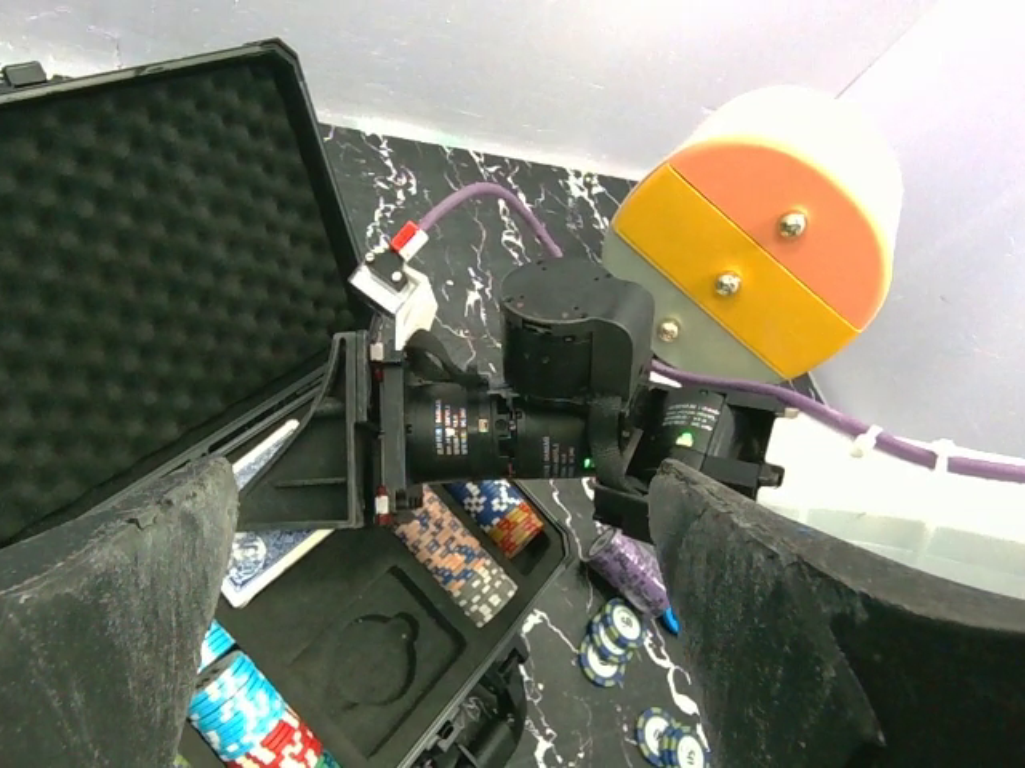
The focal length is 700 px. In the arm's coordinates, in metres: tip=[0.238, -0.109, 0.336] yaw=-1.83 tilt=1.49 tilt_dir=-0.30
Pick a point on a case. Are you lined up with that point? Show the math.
Case: at (71, 264)
Where the gripper would land if lowered vertically: (222, 690)
Offset right in the image ≈ -0.125 m
Offset up in the image ≈ 0.197 m
Image right, in the arm's axes = (cos(yaw), sin(yaw)) = (cos(-1.83), sin(-1.83)) = (-0.256, -0.967)
Image up, in the arm's axes = (-sin(yaw), cos(yaw)) = (0.967, -0.256)
Move = offset right * image right + offset up * image up = -0.125 * (-0.256, -0.967) + 0.197 * (0.967, -0.256) = (0.222, 0.070) m
New position = tip + move = (0.238, -0.109) + (0.222, 0.070) = (0.460, -0.039) m
Distance to move = sqrt(0.222^2 + 0.070^2) = 0.233 m
Lined up (within 0.02 m)? 0.233 >= 0.02, so no
